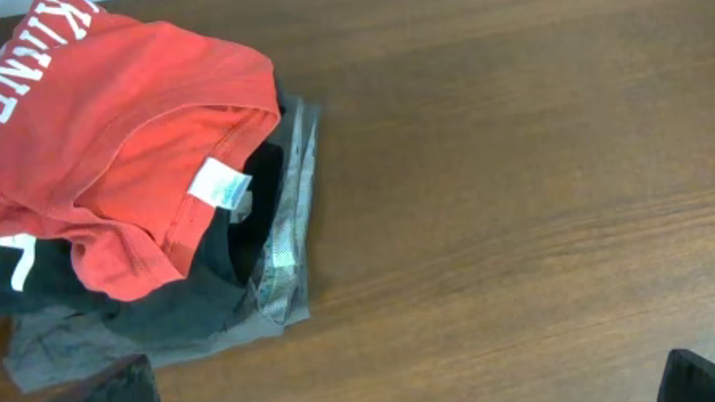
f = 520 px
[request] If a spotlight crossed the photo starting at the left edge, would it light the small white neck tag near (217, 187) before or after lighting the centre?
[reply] before
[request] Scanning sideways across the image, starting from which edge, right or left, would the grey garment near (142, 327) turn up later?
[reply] right
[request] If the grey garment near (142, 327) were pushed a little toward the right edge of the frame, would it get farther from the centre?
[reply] no
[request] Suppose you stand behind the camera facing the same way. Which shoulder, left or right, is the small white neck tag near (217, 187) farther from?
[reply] right
